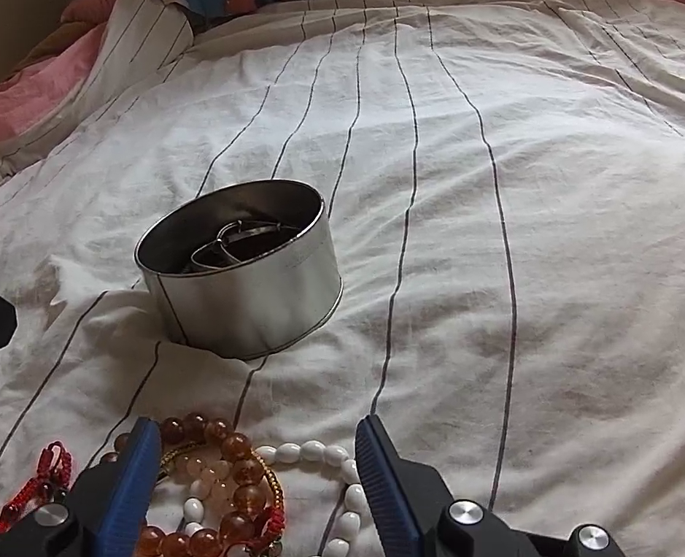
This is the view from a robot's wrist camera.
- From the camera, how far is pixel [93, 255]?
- 267mm
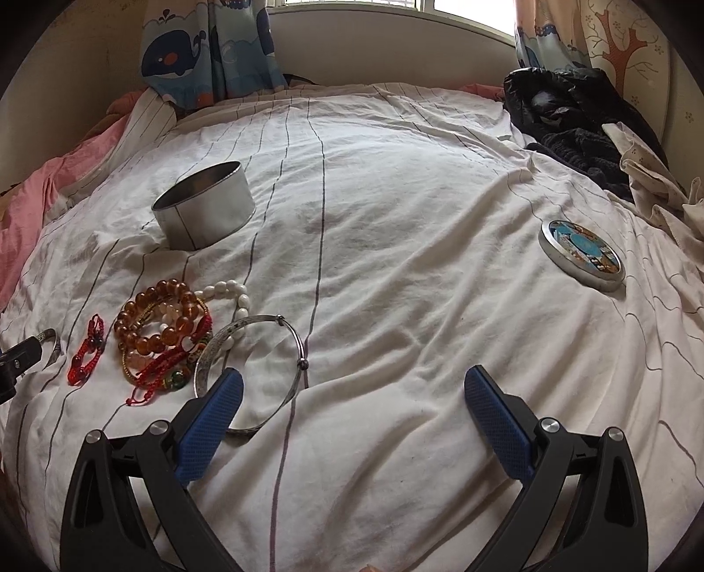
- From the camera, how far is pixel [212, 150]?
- 430mm
